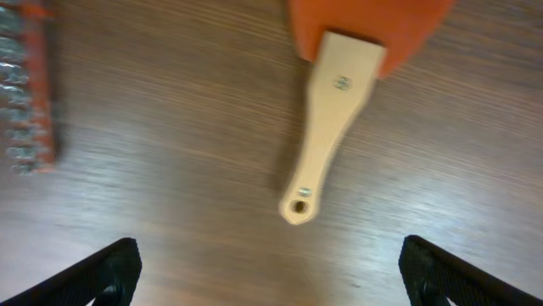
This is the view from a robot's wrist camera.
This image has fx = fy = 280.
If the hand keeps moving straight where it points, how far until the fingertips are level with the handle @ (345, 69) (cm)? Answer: About 9.0 cm.
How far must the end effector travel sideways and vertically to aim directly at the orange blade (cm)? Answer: I'd say 6.6 cm to the right and 7.1 cm up.
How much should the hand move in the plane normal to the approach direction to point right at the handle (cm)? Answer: It needs 4.2 cm to the right and 4.7 cm up.
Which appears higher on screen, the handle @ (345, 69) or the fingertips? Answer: In the photo, the handle @ (345, 69) appears higher than the fingertips.
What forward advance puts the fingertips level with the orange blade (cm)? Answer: Around 9.6 cm forward.
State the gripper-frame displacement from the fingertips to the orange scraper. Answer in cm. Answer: The fingertips need to go 4.8 cm to the right, 6.4 cm up and 9.6 cm forward.
